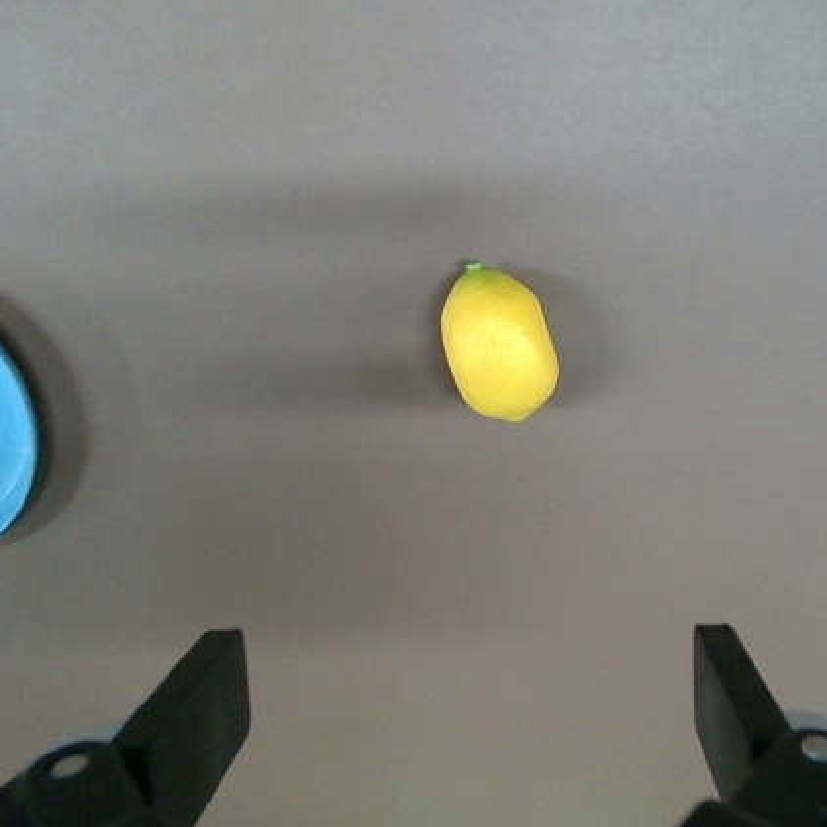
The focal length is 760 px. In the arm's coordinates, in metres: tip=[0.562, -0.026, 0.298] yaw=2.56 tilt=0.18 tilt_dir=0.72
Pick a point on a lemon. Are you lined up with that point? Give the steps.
Lemon: at (498, 341)
Spot straight below the gripper: (519, 337)
Error right in the image ≈ -0.011 m
Error up in the image ≈ -0.001 m
Image right, in the arm's axes = (cos(yaw), sin(yaw)) = (cos(2.56), sin(2.56)) = (-0.836, 0.549)
Image up, in the arm's axes = (-sin(yaw), cos(yaw)) = (-0.549, -0.836)
Move = error right * image right + error up * image up = -0.011 * (-0.836, 0.549) + (-0.001) * (-0.549, -0.836) = (0.010, -0.005) m
Goal = tip + move = (0.562, -0.026) + (0.010, -0.005) = (0.572, -0.031) m
Length of the move = sqrt(0.010^2 + (-0.005)^2) = 0.011 m
Lined up (within 0.02 m)? 0.011 < 0.02, so yes
